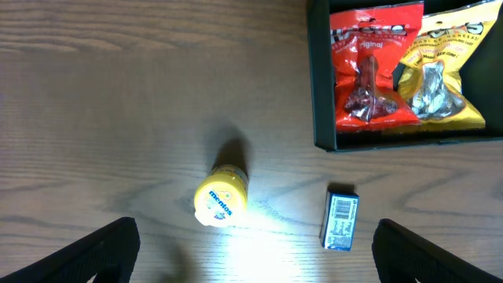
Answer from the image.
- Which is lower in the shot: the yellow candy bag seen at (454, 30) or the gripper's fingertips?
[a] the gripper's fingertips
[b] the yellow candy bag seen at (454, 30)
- a
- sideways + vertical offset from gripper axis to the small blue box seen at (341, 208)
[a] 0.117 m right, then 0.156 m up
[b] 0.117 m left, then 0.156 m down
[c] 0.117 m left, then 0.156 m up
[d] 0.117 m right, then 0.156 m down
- d
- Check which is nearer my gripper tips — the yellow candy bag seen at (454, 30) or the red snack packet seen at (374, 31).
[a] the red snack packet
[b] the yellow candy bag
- a
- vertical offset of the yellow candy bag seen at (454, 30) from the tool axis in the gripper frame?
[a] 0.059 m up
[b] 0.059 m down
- a
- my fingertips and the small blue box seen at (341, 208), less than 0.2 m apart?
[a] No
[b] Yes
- a
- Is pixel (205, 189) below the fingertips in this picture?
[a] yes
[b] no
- b
